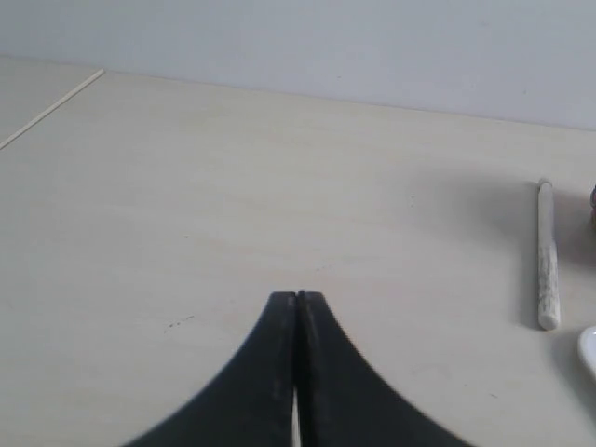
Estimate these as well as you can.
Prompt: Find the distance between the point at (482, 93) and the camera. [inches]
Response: The point at (482, 93) sits about 25.0 inches away.

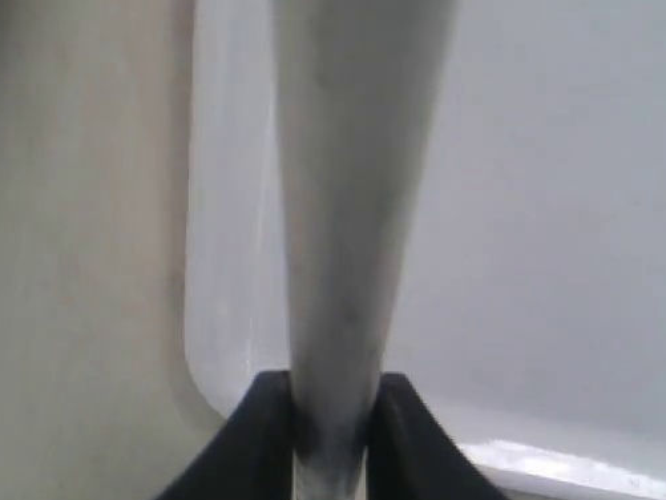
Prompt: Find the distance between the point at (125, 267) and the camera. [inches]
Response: The point at (125, 267) sits about 7.1 inches away.

